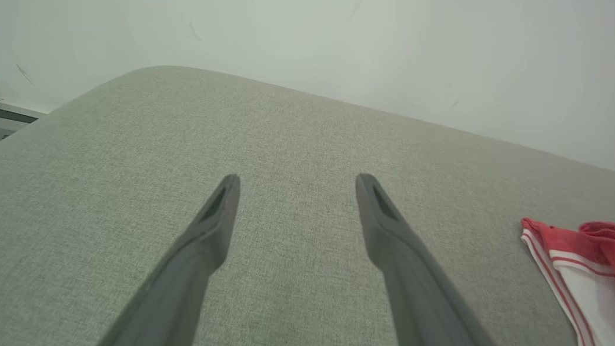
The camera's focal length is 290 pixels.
[request] Please report the distance between the lens and the garment. No need to be exact.
[reply] ~0.24 m
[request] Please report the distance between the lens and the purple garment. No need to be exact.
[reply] Not visible
[request] Are the camera and the surface at (x=378, y=28) separated by more than 1 m? True or false?
[reply] False
[request] Need the farther of the surface at (x=447, y=189) and the surface at (x=533, y=254) from the camera.
[reply] The surface at (x=447, y=189)
